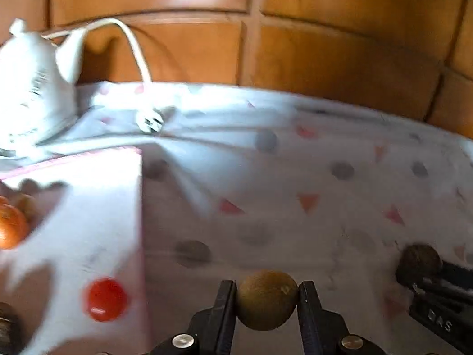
### If a bug swapped left and right in a detector, which object would it wrongly call the right one, the small brown kiwi located at (267, 300) or the red tomato located at (106, 299)?
the red tomato

### Sorting detections by x descending, would the pink tray located at (135, 217) come before or after an object sitting exactly at the image centre?
after

### If something struck the pink tray located at (135, 217) on its right as seen in the photo, would the pink tray located at (135, 217) move toward the middle or the edge of the frame?
the edge

